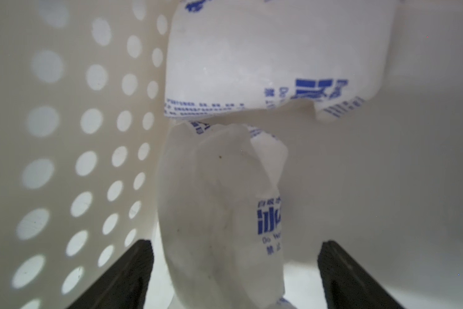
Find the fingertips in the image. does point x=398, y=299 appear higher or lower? lower
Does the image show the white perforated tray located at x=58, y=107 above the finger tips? yes
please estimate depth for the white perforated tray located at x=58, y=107 approx. 0.068 m
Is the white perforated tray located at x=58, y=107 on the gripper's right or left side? left
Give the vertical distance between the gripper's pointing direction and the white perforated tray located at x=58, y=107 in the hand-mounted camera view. 0.064 m up
